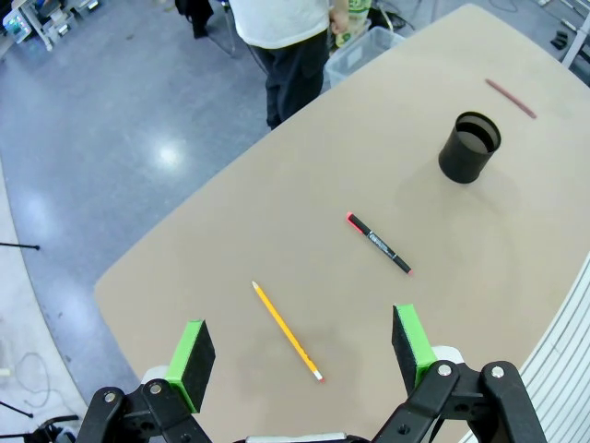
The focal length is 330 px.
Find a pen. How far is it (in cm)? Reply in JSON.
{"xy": [351, 217], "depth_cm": 52.7}
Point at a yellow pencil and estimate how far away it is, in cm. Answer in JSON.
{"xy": [279, 320], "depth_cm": 48.4}
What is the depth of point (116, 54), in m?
2.191
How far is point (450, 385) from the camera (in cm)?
8.8
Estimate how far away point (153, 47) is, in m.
2.143
